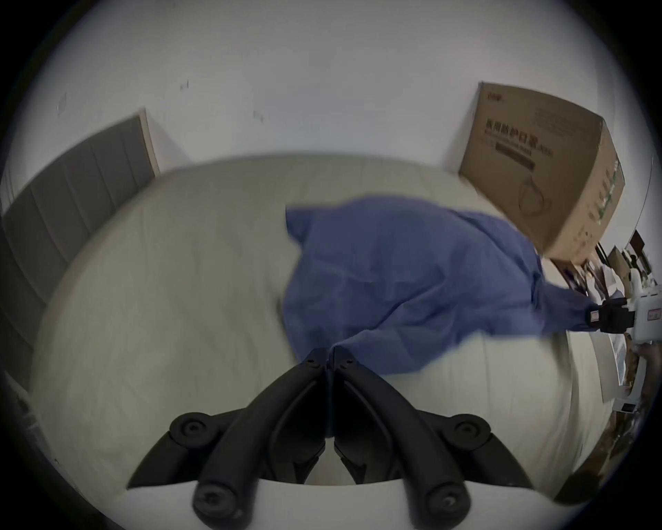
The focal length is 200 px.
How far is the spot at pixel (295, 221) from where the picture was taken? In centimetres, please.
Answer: About 32.5 cm
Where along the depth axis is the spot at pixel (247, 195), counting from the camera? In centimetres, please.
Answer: About 41.9 cm
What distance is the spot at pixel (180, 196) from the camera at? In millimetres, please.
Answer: About 439 mm
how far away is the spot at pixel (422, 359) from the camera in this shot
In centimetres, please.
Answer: About 16.1 cm
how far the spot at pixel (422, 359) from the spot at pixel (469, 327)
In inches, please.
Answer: About 3.1 in
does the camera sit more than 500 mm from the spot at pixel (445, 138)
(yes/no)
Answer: Yes
